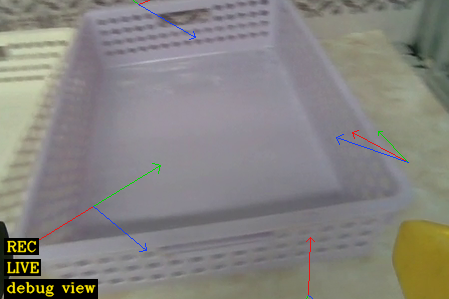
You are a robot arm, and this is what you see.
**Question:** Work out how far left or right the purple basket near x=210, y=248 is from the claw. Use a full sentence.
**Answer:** The lateral offset of the purple basket near x=210, y=248 from the gripper fingertips is 0.7 cm right.

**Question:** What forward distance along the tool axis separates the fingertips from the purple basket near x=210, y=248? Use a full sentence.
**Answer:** Along the gripper's pointing direction, the purple basket near x=210, y=248 lies ahead of the fingertips by 11.7 cm.

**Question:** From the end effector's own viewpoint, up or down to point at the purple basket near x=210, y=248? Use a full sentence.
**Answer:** The gripper, to aim squarely at the purple basket near x=210, y=248, must move in the image down.

